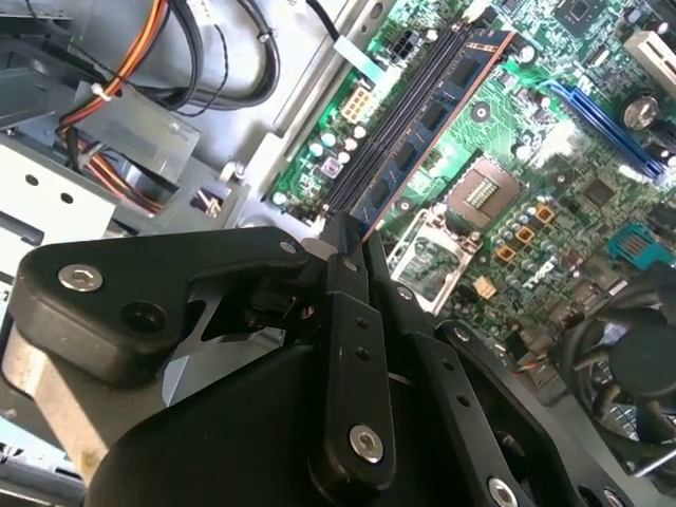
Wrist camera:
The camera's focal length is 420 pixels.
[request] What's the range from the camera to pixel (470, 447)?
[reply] It's about 6.9 cm away.
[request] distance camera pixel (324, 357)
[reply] About 8.1 cm from the camera.
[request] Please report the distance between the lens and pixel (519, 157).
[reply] About 26.9 cm from the camera.
